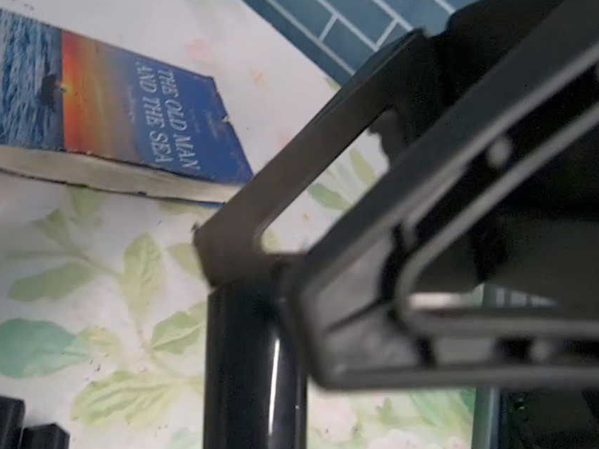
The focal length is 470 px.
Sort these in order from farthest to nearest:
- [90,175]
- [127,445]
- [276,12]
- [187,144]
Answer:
1. [276,12]
2. [187,144]
3. [90,175]
4. [127,445]

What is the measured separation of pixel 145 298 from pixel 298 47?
461 mm

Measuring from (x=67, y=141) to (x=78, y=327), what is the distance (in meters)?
0.108

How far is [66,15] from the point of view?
0.374 meters

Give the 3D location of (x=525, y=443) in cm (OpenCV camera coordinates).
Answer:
(16.5, 15.3, 37.0)

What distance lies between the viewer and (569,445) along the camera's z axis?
0.351m

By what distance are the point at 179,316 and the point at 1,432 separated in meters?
0.114

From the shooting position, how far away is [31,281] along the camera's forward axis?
9.59 inches

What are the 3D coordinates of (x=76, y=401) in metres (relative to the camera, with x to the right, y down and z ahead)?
(-0.111, 0.082, 0.225)

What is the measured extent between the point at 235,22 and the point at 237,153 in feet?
0.778

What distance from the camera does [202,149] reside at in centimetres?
34.3

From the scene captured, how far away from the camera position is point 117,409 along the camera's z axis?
0.768ft

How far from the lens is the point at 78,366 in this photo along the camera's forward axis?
0.234 meters

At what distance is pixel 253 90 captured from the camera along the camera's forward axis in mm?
471

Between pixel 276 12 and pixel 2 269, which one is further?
pixel 276 12

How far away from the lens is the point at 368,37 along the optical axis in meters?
0.613

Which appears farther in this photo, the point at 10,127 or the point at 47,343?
the point at 10,127

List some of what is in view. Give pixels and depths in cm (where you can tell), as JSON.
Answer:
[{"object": "blue paperback", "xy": [90, 105], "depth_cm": 30.8}, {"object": "short black lipstick", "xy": [253, 386]}]
